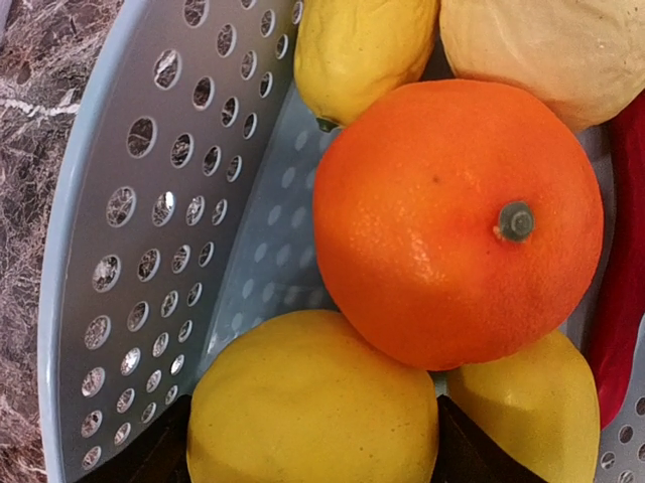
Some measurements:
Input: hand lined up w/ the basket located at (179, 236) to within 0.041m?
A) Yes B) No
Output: B)
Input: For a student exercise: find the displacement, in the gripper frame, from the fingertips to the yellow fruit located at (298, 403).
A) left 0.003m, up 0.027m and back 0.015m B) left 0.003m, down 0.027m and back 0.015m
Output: A)
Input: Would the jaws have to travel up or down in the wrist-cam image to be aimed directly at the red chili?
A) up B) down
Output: A)
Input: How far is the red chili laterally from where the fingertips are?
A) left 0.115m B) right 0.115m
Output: B)
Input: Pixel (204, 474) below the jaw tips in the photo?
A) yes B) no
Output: A)
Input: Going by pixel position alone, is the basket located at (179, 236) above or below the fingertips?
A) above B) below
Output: A)
